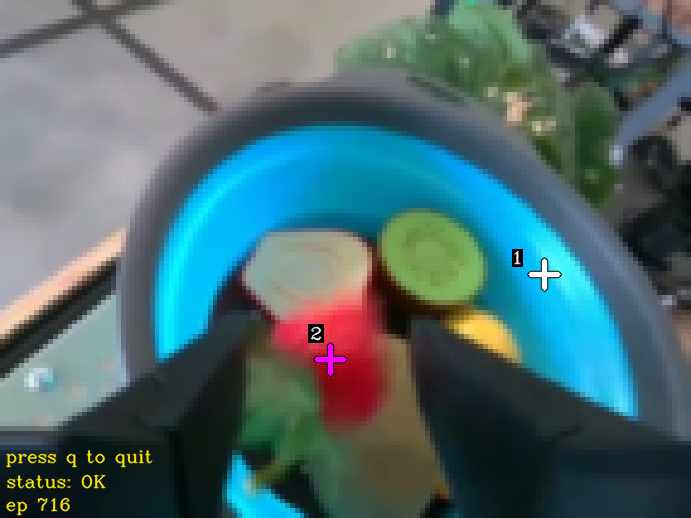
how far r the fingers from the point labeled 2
Approx. 4.2 cm
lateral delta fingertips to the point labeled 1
Right 10.6 cm
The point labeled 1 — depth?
Approx. 21.0 cm
